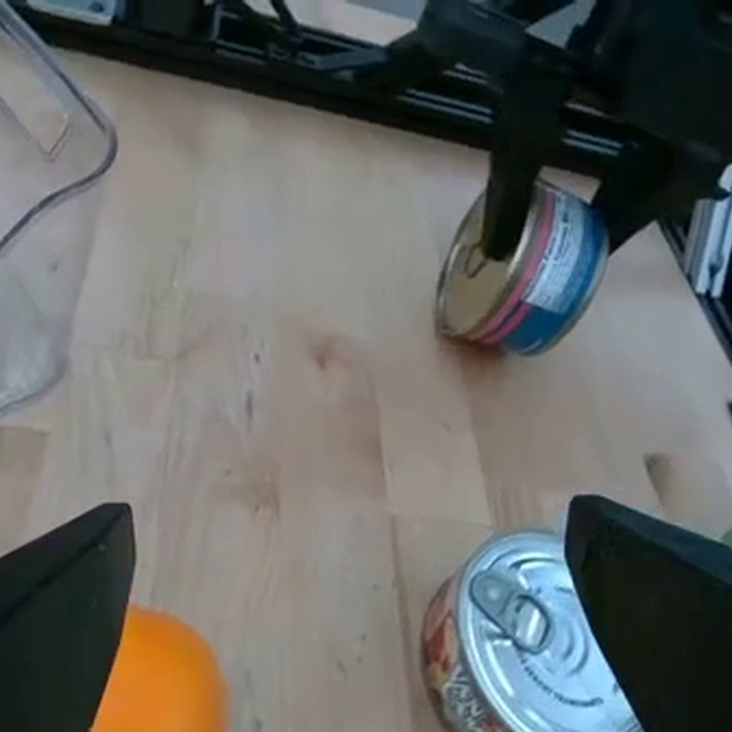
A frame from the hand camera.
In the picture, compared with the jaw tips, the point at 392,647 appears lower.
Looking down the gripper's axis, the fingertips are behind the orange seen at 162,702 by 0.03 m.
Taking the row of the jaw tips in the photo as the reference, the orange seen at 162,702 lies below it.
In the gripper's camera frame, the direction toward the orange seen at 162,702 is down.
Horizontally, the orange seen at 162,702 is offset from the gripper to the left.
